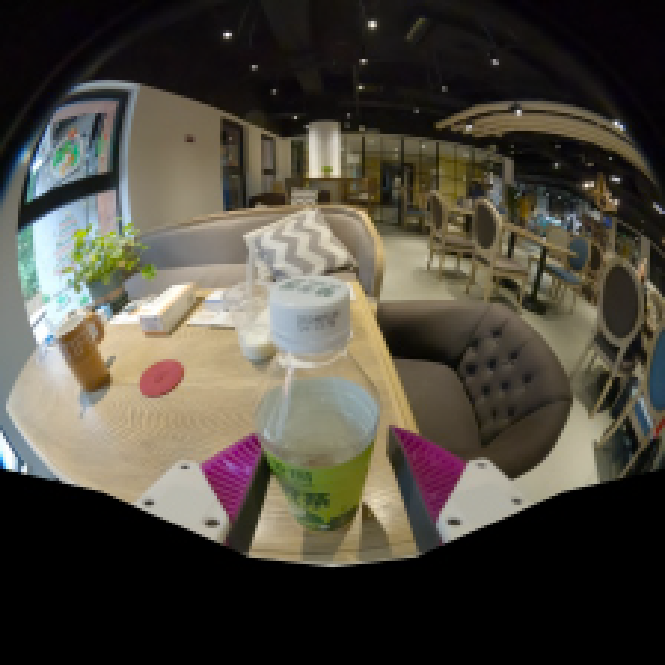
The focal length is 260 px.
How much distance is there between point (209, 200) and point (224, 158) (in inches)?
42.14

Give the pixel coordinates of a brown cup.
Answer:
[84,351]

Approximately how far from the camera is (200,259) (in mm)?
1504

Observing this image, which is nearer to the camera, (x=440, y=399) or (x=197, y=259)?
(x=440, y=399)

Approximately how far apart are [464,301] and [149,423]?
85.5 cm

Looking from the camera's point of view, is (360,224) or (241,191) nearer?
(360,224)

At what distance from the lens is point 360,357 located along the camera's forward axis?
16.18 inches

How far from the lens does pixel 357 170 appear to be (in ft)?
17.157

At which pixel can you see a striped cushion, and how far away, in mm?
(298, 244), 1235 mm

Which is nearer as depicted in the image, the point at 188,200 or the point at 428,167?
the point at 188,200

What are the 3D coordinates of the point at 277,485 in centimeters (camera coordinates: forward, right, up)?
(22.6, -5.8, -15.7)

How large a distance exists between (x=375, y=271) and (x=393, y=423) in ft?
2.835

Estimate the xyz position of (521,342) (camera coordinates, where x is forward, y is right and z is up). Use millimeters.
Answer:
(535, 477, -30)

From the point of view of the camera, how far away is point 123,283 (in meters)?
0.607

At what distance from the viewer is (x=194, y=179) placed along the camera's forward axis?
2283 millimetres

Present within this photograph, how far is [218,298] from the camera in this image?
558mm

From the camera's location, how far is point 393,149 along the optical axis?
4.915 metres

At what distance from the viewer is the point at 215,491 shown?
0.079 meters

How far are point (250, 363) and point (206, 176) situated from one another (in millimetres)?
3272

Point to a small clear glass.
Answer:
(259, 339)

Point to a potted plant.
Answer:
(105, 262)

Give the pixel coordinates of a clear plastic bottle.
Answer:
(319, 417)

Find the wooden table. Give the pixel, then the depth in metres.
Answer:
(179,431), 0.272 metres
